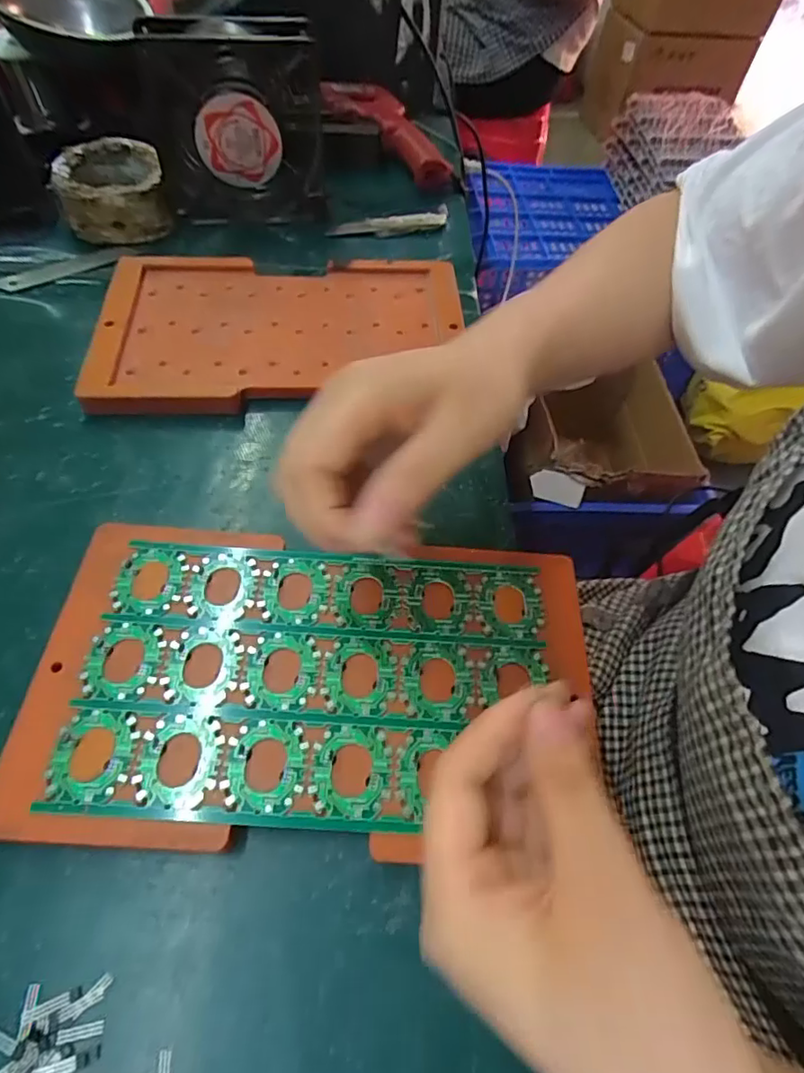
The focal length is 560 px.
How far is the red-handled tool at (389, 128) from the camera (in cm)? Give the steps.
Edges: (323, 82), (450, 182)
True size parallel to the image plane ≈ 14.9 cm
Apparent size = sqrt((450 - 323)^2 + (182 - 82)^2) = 162 px
Depth = focal length * true size / apparent size = 560 * 14.9 / 162 = 51.5 cm
